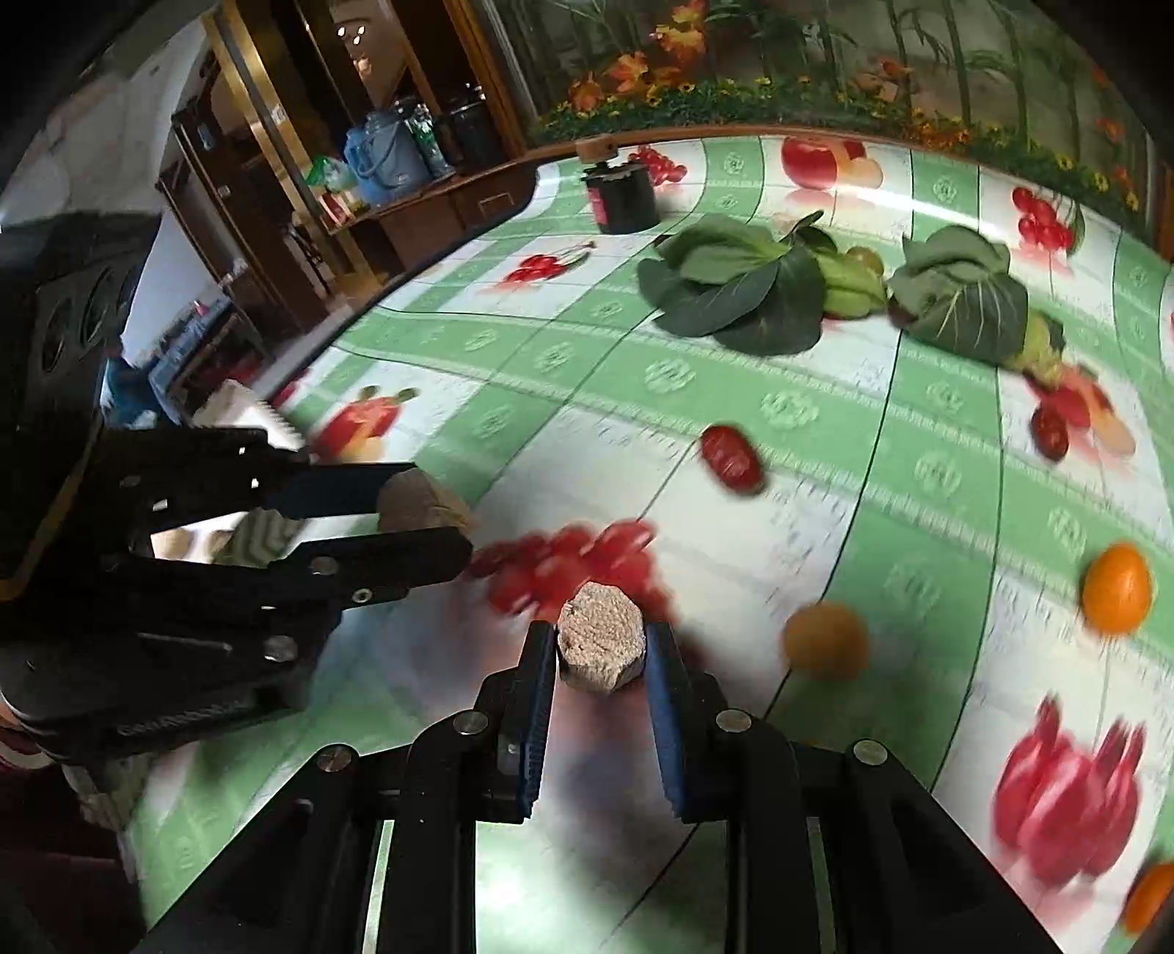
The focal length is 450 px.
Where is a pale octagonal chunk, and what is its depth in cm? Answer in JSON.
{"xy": [602, 646], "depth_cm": 11.2}
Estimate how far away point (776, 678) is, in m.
0.117
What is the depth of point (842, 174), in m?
0.248
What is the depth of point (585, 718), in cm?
12.6
